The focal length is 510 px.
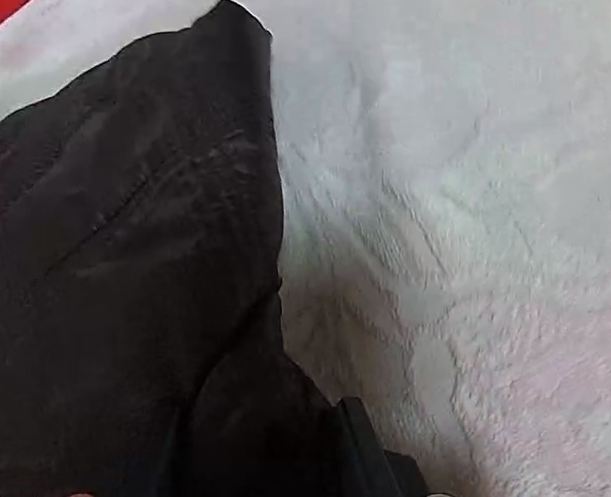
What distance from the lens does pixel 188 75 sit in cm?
17.8

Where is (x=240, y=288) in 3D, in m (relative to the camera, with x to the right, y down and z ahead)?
(-0.017, 0.011, 0.135)

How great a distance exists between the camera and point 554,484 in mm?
115

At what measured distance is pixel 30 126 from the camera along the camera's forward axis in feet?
0.830

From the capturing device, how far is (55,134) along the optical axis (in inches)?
9.08

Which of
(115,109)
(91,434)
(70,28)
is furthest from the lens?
(70,28)

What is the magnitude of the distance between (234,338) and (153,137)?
8.5 centimetres

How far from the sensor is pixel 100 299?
150 millimetres

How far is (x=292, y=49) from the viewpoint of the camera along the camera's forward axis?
23.2 centimetres

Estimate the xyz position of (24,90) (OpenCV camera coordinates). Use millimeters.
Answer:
(-206, -122, 326)

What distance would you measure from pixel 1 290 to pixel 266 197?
12.9cm

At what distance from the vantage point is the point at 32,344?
165 millimetres

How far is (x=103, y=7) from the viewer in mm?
340

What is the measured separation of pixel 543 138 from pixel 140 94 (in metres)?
0.154

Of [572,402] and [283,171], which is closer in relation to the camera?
[572,402]

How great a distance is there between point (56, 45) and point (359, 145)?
0.285 meters

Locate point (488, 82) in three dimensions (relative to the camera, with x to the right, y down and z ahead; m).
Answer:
(0.072, -0.064, 0.182)

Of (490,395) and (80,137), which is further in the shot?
(80,137)

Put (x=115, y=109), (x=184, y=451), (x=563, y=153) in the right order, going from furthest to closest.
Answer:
(x=115, y=109) > (x=563, y=153) > (x=184, y=451)

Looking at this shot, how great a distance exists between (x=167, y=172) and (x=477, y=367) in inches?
4.48

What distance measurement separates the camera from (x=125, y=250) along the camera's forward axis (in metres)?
0.155

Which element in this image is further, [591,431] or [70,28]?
[70,28]

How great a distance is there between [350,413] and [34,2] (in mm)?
564
